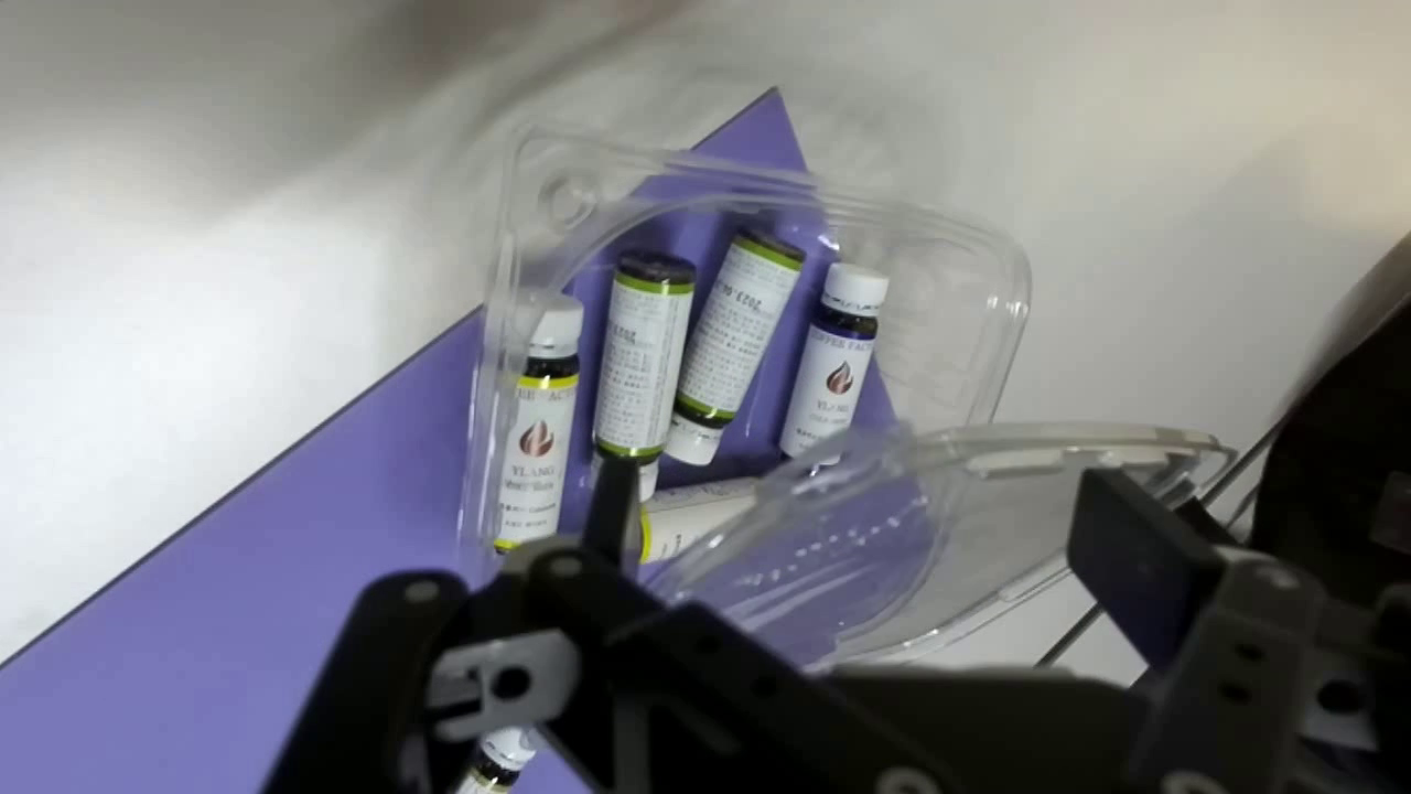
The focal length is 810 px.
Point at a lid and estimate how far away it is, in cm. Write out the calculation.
Pixel: (854, 285)
Edges: (825, 282), (884, 296)
Size in the image = sqrt((884 - 825)**2 + (296 - 282)**2) = 61 px
Actual size ~ 2.2 cm
Depth = focal length * actual size / size in the image = 810 * 2.2 / 61 = 29.2 cm
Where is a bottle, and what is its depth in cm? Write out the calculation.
Pixel: (762, 266)
Edges: (677, 459), (774, 238)
Size in the image = sqrt((774 - 677)**2 + (459 - 238)**2) = 241 px
Actual size ~ 8.0 cm
Depth = focal length * actual size / size in the image = 810 * 8.0 / 241 = 26.9 cm
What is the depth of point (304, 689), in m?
0.25
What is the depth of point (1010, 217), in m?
0.35
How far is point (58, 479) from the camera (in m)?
0.19
